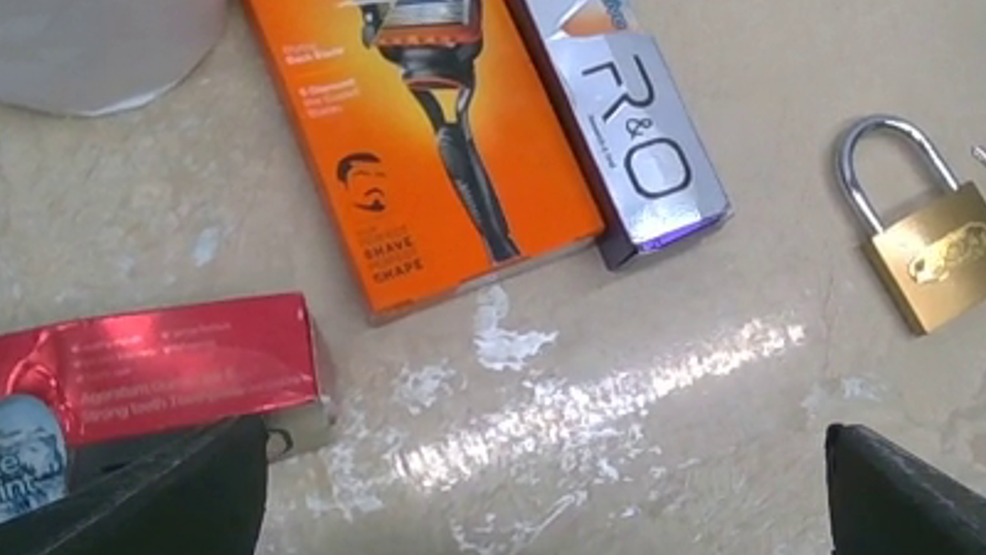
Question: Need to know how long the brass padlock at (942, 257) is before moving on. [m]
Answer: Around 0.099 m.

